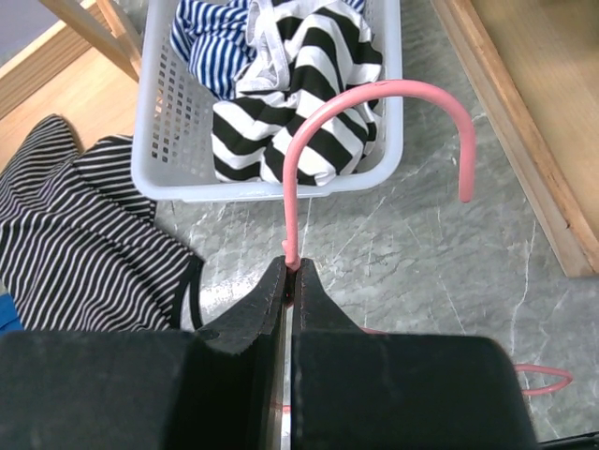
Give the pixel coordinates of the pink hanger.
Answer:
(289, 206)

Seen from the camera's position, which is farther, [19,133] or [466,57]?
[19,133]

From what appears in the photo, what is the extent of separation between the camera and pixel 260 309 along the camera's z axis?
0.300ft

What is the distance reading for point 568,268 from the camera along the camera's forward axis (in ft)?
1.120

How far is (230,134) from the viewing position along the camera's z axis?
35.3 centimetres

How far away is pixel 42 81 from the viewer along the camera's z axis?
55.2 centimetres

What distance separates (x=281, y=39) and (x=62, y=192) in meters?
0.309

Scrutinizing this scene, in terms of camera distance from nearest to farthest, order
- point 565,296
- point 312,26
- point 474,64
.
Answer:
point 312,26 → point 565,296 → point 474,64

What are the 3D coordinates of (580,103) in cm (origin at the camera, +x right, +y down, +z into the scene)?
(28.2, -12.3, 37.4)

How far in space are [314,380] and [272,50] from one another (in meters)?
0.362

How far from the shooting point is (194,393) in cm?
3.6

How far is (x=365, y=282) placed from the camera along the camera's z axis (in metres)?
0.396

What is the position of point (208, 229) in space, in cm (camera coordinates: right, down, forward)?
(-12.1, 0.7, 45.2)

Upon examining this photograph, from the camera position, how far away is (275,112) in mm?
330

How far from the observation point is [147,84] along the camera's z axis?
0.385 metres

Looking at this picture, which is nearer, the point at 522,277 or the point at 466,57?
the point at 522,277

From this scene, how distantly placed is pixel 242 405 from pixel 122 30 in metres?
0.558

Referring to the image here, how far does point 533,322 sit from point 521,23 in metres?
0.321
